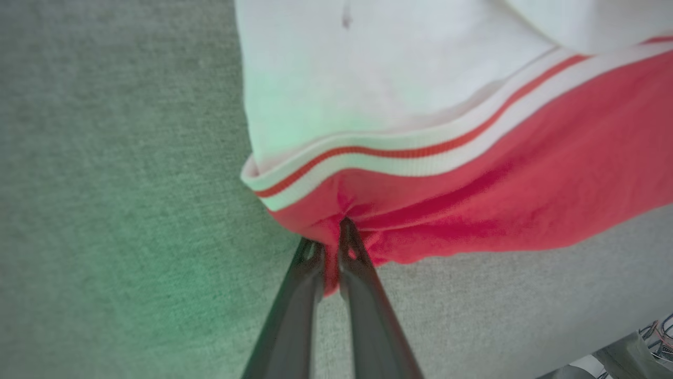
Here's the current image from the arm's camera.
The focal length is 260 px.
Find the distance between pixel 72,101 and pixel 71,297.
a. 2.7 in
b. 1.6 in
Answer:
a
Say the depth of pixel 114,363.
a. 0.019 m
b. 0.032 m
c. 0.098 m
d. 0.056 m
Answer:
c
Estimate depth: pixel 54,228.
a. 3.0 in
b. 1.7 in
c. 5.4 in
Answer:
a
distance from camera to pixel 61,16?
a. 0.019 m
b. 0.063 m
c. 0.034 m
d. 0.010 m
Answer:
b
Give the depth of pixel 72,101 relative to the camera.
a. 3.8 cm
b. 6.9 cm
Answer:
b
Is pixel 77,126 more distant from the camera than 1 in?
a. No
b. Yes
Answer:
b
